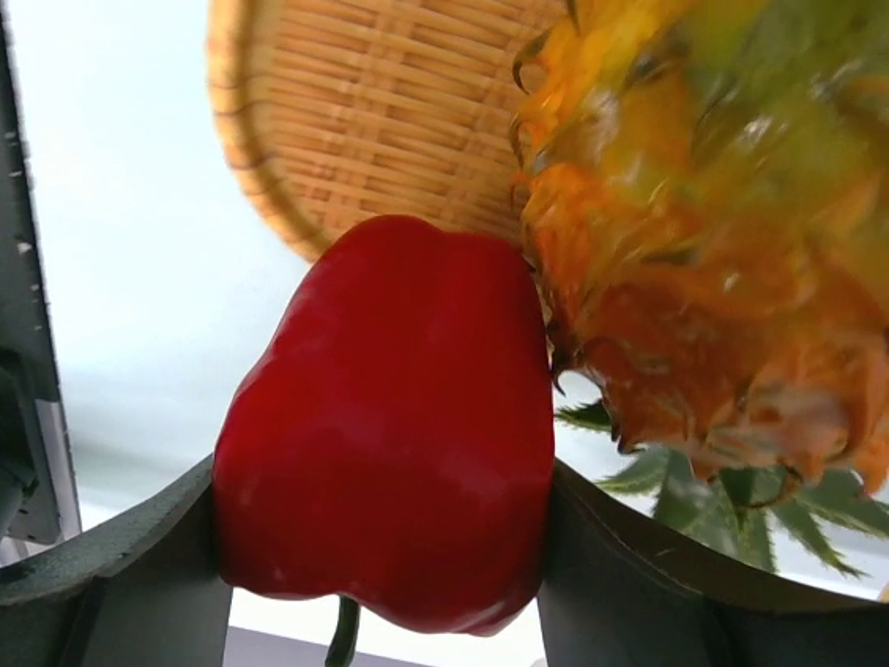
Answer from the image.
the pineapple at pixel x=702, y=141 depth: 8.2 centimeters
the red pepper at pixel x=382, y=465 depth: 10.5 centimeters
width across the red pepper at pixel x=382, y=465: 6.0 centimeters
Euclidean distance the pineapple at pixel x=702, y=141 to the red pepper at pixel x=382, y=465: 6.8 centimeters
